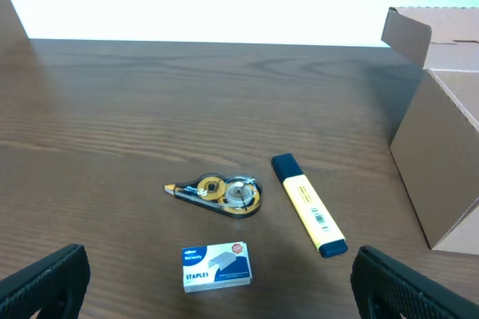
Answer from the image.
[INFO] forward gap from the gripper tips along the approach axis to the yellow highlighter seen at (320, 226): 126 millimetres
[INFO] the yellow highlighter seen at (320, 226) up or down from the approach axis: down
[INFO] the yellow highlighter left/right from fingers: 88 millimetres right
